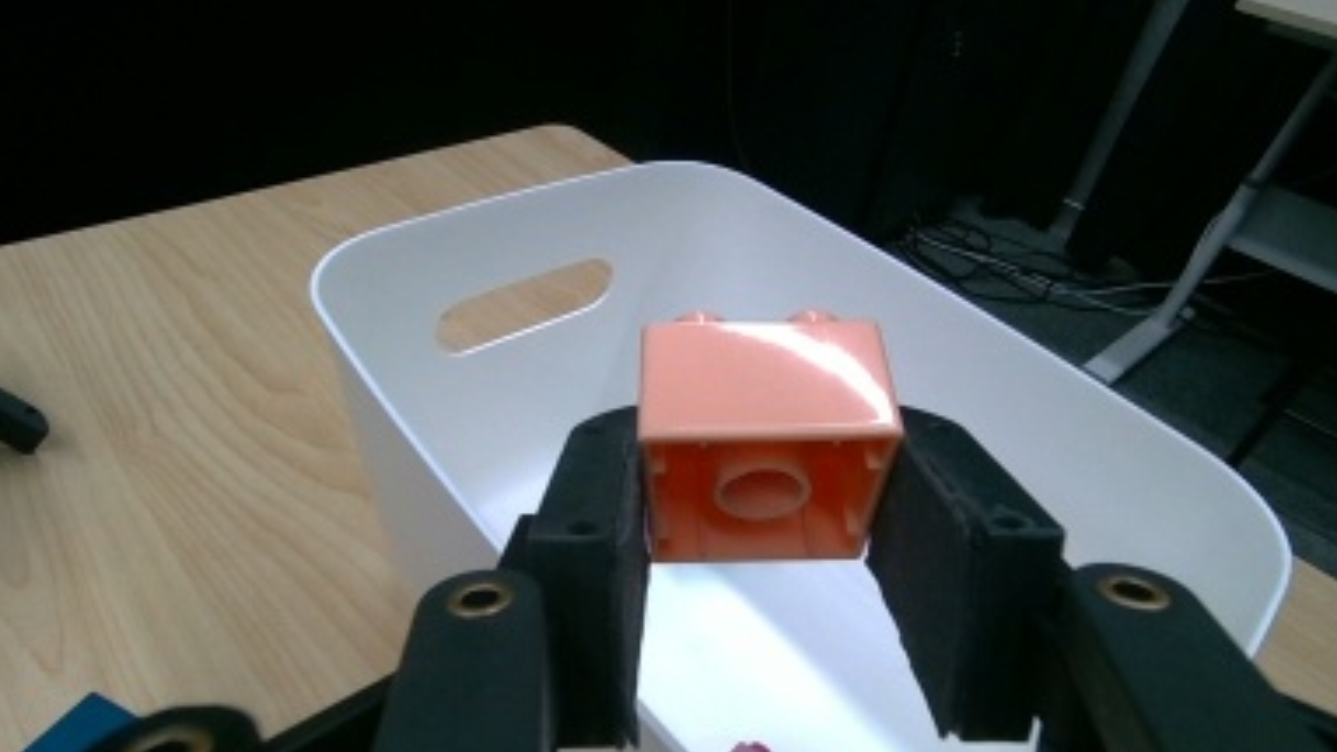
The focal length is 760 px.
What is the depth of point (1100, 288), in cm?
195.2
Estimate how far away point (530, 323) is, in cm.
46.3
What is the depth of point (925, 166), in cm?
176.7
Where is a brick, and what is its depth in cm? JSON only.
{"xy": [764, 445], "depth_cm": 9.1}
